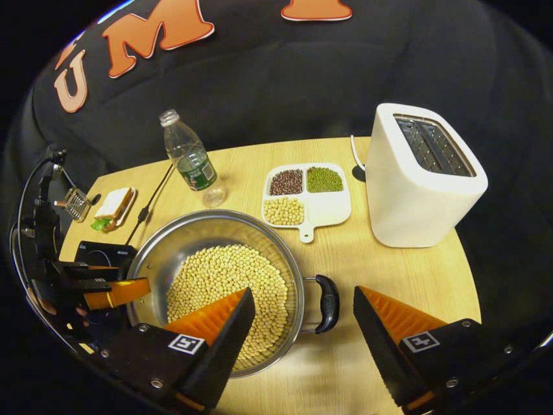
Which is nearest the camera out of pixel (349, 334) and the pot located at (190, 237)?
Pixel (349, 334).
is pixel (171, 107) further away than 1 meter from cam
No.
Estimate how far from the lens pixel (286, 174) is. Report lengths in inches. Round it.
15 inches.
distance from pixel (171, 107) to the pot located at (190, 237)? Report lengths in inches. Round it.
16 inches.
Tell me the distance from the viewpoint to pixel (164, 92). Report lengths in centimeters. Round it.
39 centimeters.
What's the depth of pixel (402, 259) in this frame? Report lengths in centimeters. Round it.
26 centimeters.
